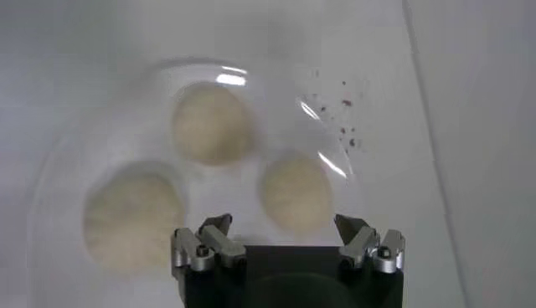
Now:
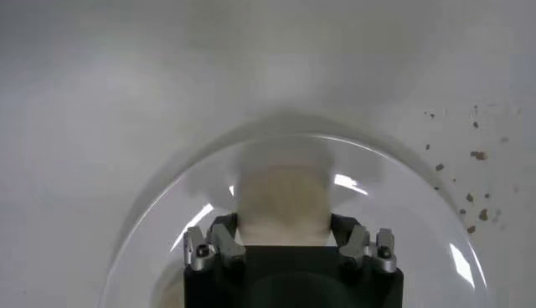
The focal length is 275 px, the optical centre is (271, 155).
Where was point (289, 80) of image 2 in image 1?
[211, 32]
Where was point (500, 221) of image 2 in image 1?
[362, 147]
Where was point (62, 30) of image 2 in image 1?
out of view
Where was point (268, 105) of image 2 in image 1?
[194, 48]
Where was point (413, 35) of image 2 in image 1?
[303, 15]
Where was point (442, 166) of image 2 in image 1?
[324, 107]
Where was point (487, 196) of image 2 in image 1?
[353, 130]
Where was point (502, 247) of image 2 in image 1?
[363, 165]
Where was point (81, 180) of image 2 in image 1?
out of view
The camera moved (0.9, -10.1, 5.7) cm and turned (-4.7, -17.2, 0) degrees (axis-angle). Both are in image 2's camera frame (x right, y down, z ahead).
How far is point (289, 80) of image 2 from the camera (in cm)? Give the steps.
Same point in image 1: (211, 32)
Lens distortion: small
With the camera's turn undone = (211, 32) rotated by (4.7, 17.2, 0) degrees = (294, 7)
Parallax in y = 7 - 80 = -73 px
Pixels from centre = 7 - 155 = -148 px
Depth = (focal length * move down - pixels from centre * move ahead) / parallax = (275 * (-10.1) - (-148) * 5.7) / (-73) = (-2777.5 - (-843.6)) / (-73) = -1933.9 / (-73) = 26.5 cm
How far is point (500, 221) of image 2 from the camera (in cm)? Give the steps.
Same point in image 1: (362, 147)
Lens distortion: small
With the camera's turn undone = (362, 147) rotated by (4.7, 17.2, 0) degrees = (468, 121)
Parallax in y = 121 - 221 = -100 px
Pixels from centre = 121 - 155 = -34 px
Depth = (focal length * move down - pixels from centre * move ahead) / parallax = (275 * (-10.1) - (-34) * 5.7) / (-100) = (-2777.5 - (-193.8)) / (-100) = -2583.7 / (-100) = 25.8 cm
